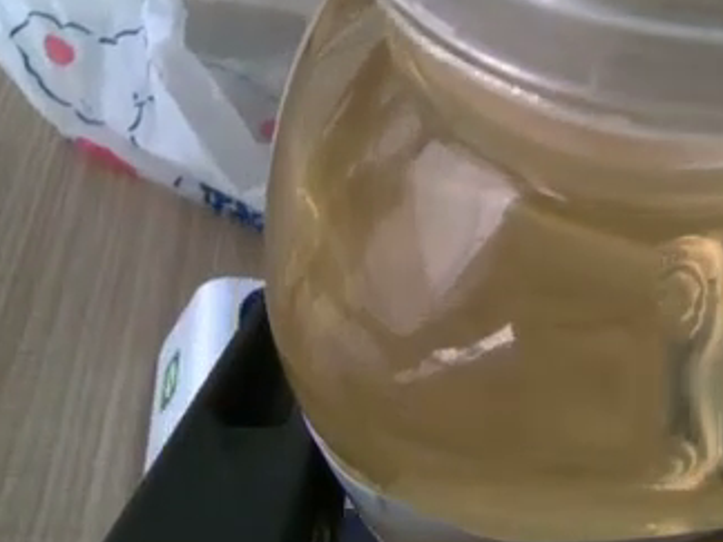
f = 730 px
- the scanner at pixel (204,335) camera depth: 0.233 metres
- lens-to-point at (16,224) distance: 0.293 metres
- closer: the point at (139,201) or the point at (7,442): the point at (7,442)
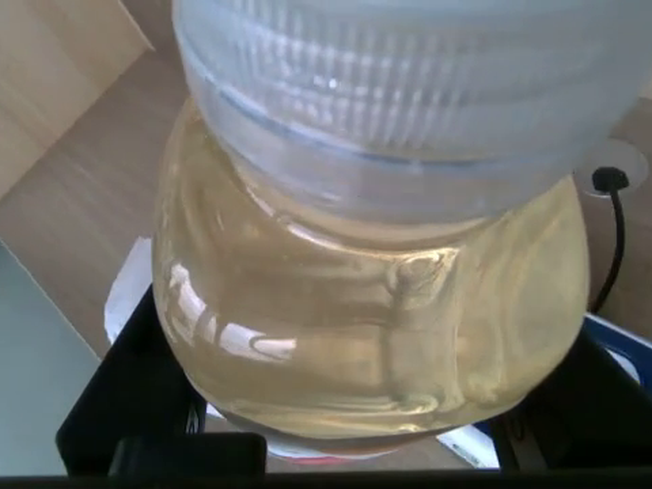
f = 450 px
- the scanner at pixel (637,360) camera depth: 0.253 metres
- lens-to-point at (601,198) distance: 0.369 metres
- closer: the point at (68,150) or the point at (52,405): the point at (68,150)
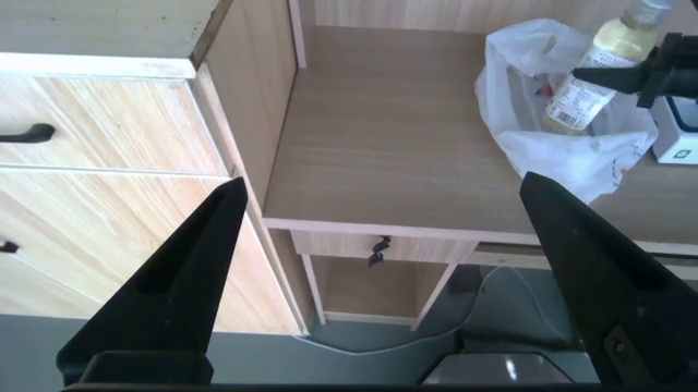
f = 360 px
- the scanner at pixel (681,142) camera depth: 0.530 metres
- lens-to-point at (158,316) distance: 0.078 metres
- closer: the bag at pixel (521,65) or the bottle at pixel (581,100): the bottle
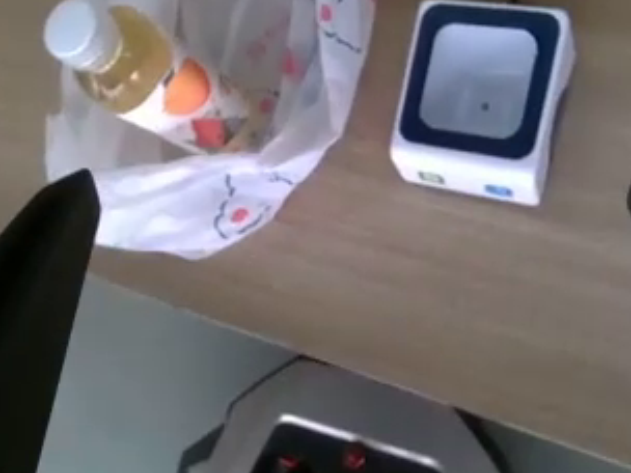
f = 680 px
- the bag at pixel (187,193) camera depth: 0.461 metres
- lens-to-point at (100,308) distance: 1.436 metres
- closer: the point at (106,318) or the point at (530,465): the point at (530,465)
